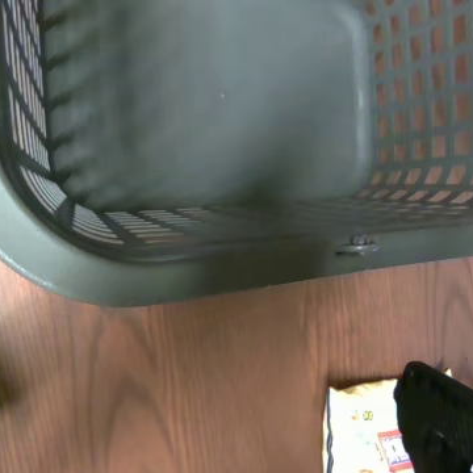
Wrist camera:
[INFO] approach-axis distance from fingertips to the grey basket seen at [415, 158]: 36.2 centimeters.
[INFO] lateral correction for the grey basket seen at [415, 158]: Right.
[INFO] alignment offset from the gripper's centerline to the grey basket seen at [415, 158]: 23.8 centimeters to the right; 4.8 centimeters down.
